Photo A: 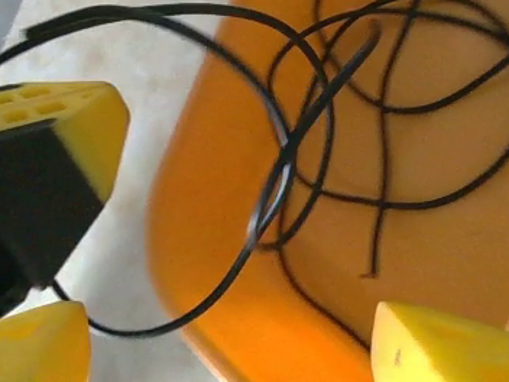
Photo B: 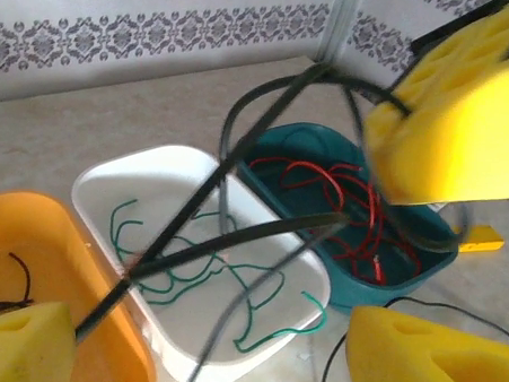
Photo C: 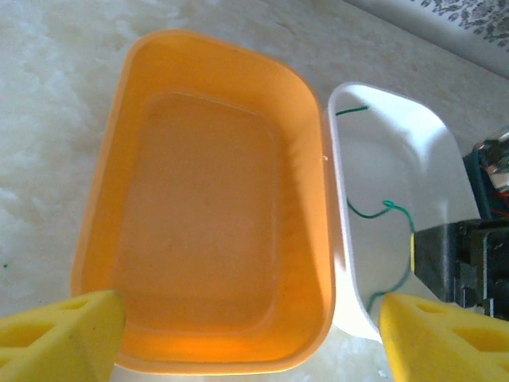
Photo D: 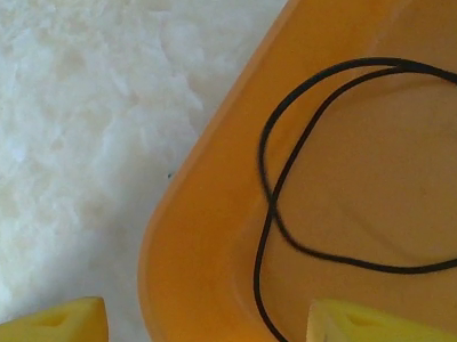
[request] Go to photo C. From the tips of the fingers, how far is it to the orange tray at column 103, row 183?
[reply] 0.132 m.
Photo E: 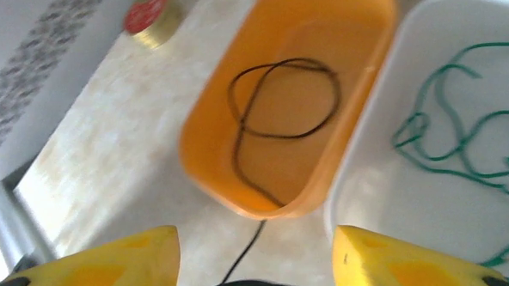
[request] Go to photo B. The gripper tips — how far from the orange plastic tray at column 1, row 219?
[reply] 0.366 m.
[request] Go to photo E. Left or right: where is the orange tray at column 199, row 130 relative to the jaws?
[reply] Left.
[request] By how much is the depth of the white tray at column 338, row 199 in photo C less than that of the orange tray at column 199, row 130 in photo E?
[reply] 0.118 m.
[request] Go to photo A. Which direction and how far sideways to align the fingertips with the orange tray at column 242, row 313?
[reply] Right 0.007 m.
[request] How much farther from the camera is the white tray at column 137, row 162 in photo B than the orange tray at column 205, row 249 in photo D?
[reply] 0.244 m.
